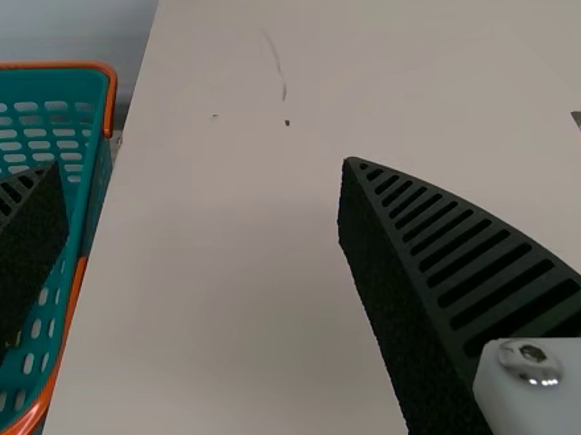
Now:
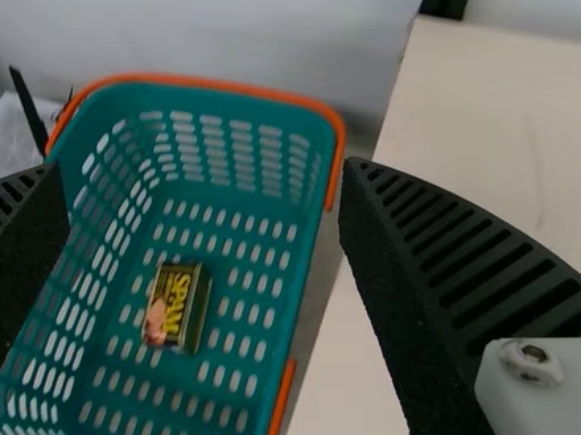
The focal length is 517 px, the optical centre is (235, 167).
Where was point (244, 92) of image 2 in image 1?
[21, 68]
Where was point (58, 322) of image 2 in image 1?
out of view
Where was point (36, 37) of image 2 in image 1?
out of view
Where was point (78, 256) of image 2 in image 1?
out of view
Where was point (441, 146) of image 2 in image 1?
[196, 62]
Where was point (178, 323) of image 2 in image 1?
out of view
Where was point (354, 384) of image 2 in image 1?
[138, 251]
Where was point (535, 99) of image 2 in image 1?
[268, 20]
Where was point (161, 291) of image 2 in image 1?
out of view
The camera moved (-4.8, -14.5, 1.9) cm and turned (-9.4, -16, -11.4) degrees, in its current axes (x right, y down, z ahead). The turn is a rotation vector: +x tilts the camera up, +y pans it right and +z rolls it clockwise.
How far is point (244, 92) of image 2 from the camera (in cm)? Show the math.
In image 1: (21, 68)
Lens distortion: small
With the camera's turn undone = (21, 68) rotated by (9.4, 16, 11.4) degrees = (200, -40)
Disparity in y = -40 - 92 = -132 px
Pixels from centre = -40 - 167 = -207 px
Depth = (focal length * move down - pixels from centre * move ahead) / disparity = (517 * (-14.5) - (-207) * 1.9) / (-132) = (-7496.5 - (-393.3)) / (-132) = -7103.2 / (-132) = 53.8 cm
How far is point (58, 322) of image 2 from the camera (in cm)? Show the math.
In image 1: out of view, so can't triangulate
Estimated depth ~ 53.5 cm
